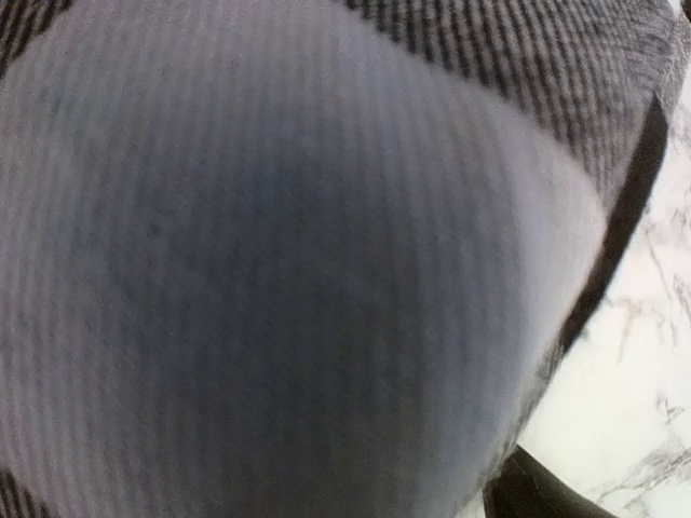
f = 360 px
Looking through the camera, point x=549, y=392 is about 11 cm away.
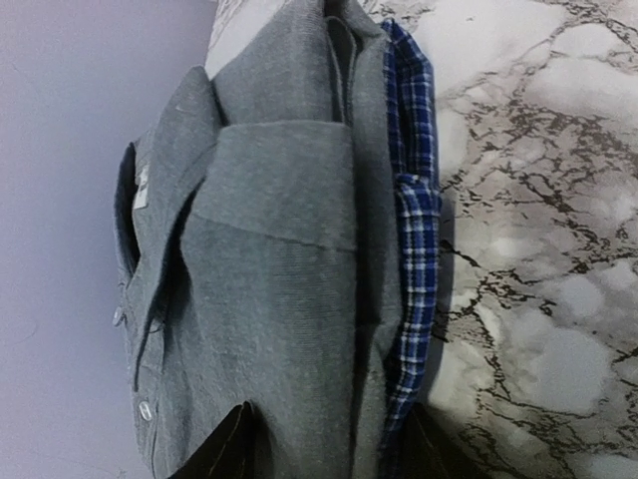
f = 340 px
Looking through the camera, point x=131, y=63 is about 29 cm away.
